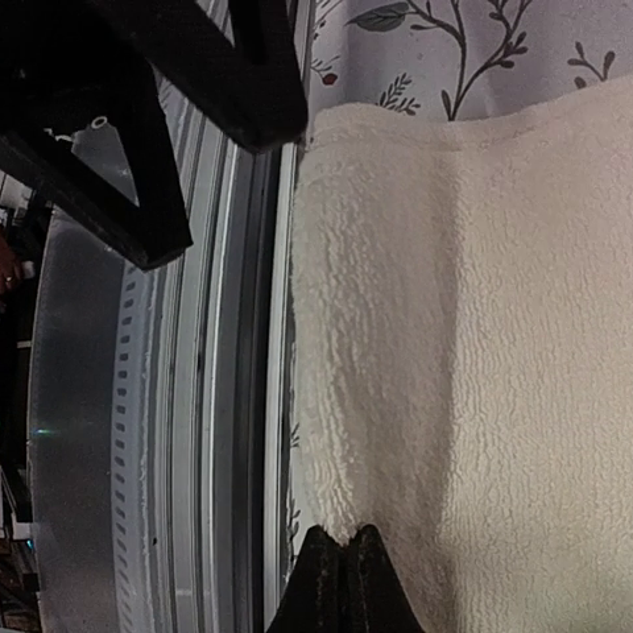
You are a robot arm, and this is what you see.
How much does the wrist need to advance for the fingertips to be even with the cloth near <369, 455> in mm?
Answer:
The forward offset of the cloth near <369, 455> from the gripper's fingertips along the gripper's axis is 9 mm.
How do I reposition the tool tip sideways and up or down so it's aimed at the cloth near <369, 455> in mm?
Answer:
You point straight at the cloth near <369, 455> after moving 5 mm to the right and 19 mm up.
